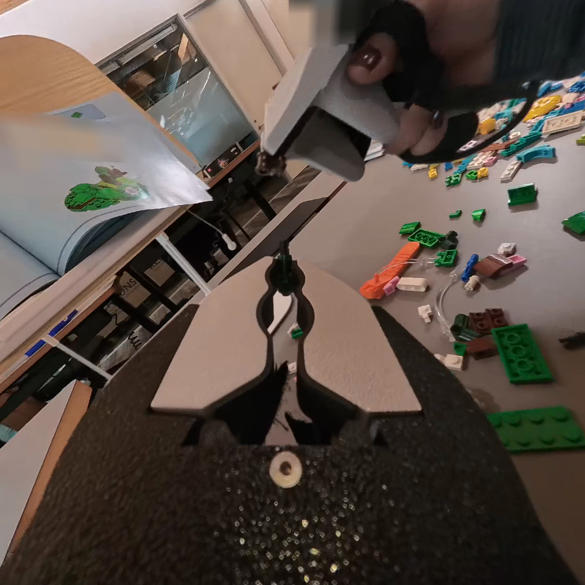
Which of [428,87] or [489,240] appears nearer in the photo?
[428,87]

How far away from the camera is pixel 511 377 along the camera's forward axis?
139mm

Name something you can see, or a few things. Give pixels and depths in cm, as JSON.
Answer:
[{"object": "open instruction booklet", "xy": [74, 180], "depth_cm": 21.8}, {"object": "small green plate", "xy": [427, 238], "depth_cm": 24.8}, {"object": "larger green plate", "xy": [520, 352], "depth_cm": 14.6}, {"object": "grey table", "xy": [362, 223], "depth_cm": 35.3}]

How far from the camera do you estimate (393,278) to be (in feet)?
0.76

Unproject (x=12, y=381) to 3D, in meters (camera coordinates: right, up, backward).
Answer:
(-1.323, -0.413, -1.257)

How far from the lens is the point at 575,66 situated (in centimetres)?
14.7

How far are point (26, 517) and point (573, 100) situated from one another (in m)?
0.63

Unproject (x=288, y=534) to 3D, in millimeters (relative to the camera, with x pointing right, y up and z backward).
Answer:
(-1, -37, -44)

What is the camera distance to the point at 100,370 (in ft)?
0.89

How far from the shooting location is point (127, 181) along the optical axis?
0.24 m

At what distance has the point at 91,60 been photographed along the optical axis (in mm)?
2751

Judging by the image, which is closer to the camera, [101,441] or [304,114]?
[101,441]

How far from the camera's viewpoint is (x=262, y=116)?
388.1 centimetres

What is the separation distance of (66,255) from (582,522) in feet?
1.06

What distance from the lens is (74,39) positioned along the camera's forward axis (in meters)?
2.65

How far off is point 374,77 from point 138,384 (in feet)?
0.49

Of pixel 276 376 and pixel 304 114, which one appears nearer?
pixel 304 114

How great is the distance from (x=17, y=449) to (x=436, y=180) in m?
0.67
